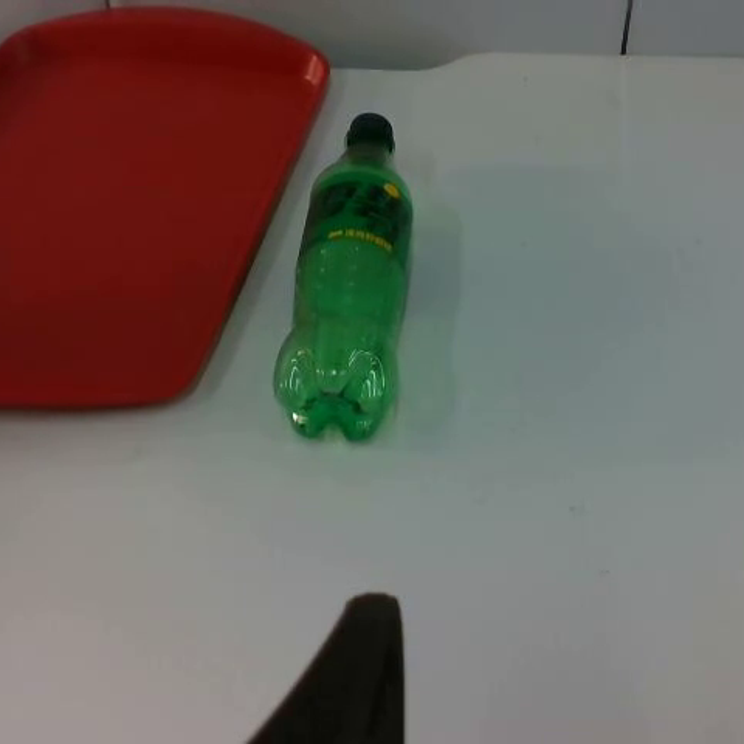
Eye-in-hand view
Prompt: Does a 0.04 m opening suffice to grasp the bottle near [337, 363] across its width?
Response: No

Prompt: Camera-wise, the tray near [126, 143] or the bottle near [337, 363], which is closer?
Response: The bottle

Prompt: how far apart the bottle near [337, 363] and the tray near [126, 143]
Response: 29.8 cm

